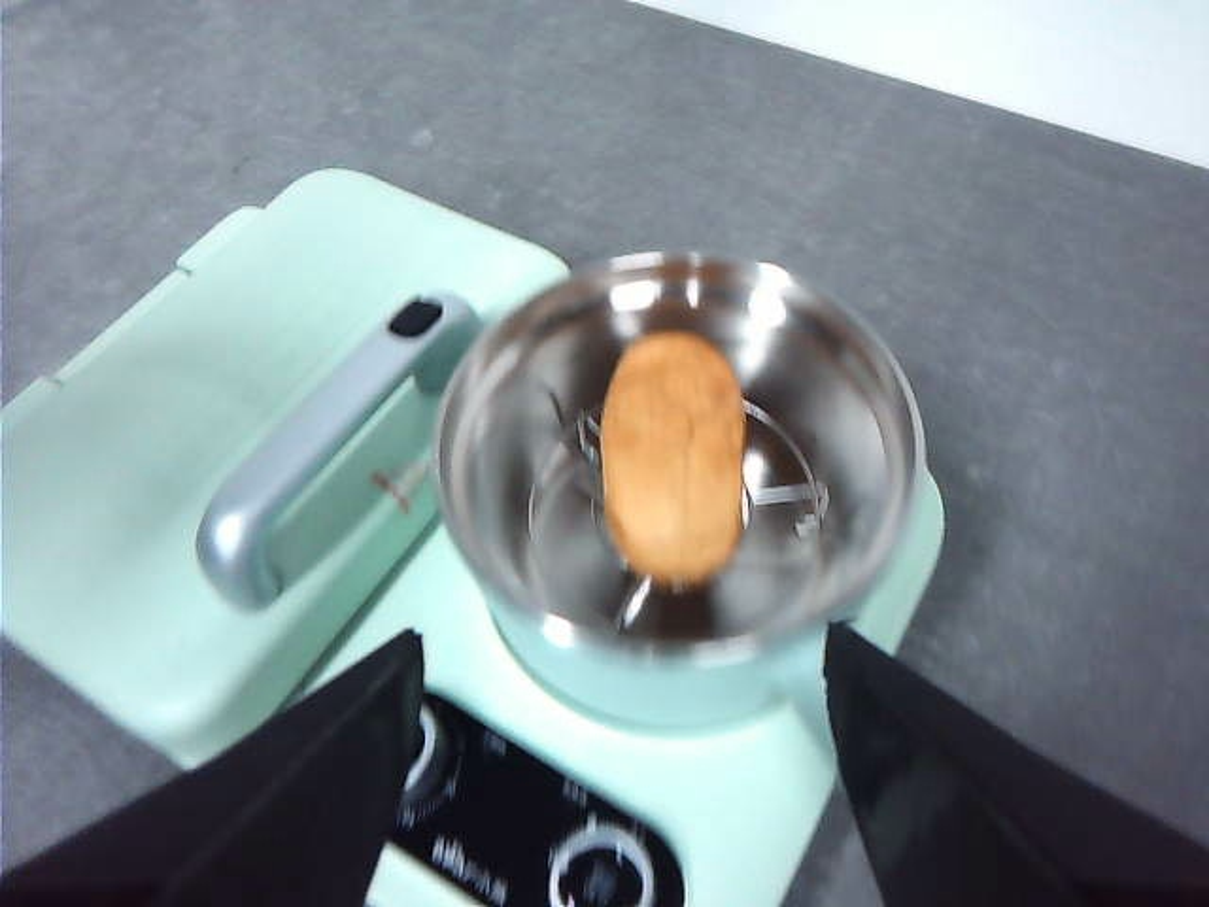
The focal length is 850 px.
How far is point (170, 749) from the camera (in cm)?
30.1
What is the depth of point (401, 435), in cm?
34.1
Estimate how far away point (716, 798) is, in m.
0.30
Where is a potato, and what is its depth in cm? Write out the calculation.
Location: (673, 401)
Edge pixels: (672, 331), (672, 584)
Span in the image = 584 − 331 = 253 px
Actual span ≈ 9.1 cm
Distance from the camera = focal length × actual span / span in the image = 850 × 9.1 / 253 = 30.6 cm
